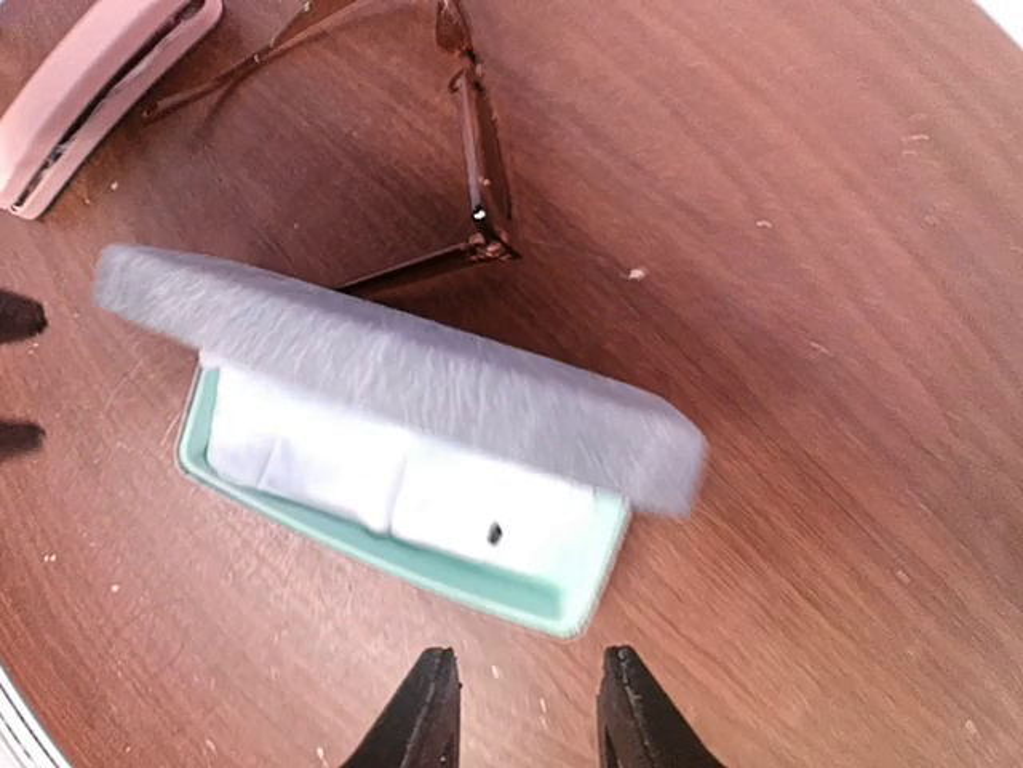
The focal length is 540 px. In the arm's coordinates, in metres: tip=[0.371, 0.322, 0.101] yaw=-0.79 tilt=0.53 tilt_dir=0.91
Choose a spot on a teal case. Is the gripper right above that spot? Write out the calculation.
Teal case: pixel (555, 604)
Spot straight below the gripper: (546, 570)
Error right in the image ≈ 0.004 m
Error up in the image ≈ -0.011 m
Image right, in the arm's axes = (cos(yaw), sin(yaw)) = (cos(-0.79), sin(-0.79)) = (0.704, -0.710)
Image up, in the arm's axes = (-sin(yaw), cos(yaw)) = (0.710, 0.704)
Move = error right × image right + error up × image up = 0.004 × (0.704, -0.710) + (-0.011) × (0.710, 0.704) = (-0.005, -0.011) m
New position = tip + move = (0.371, 0.322) + (-0.005, -0.011) = (0.366, 0.311) m
Length of the move = √((-0.005)² + (-0.011)²) = 0.012 m
Lined up (within 0.02 m)? 0.012 < 0.02, so yes
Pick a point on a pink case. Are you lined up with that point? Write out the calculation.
Pink case: pixel (122, 47)
Spot straight below the gripper: (546, 570)
Error right in the image ≈ -0.193 m
Error up in the image ≈ 0.225 m
Image right, in the arm's axes = (cos(yaw), sin(yaw)) = (cos(-0.79), sin(-0.79)) = (0.704, -0.710)
Image up, in the arm's axes = (-sin(yaw), cos(yaw)) = (0.710, 0.704)
Move = error right × image right + error up × image up = -0.193 × (0.704, -0.710) + 0.225 × (0.710, 0.704) = (0.024, 0.295) m
New position = tip + move = (0.371, 0.322) + (0.024, 0.295) = (0.395, 0.617) m
Length of the move = √(0.024² + 0.295²) = 0.296 m
Lined up (within 0.02 m)? 0.296 ≥ 0.02, so no
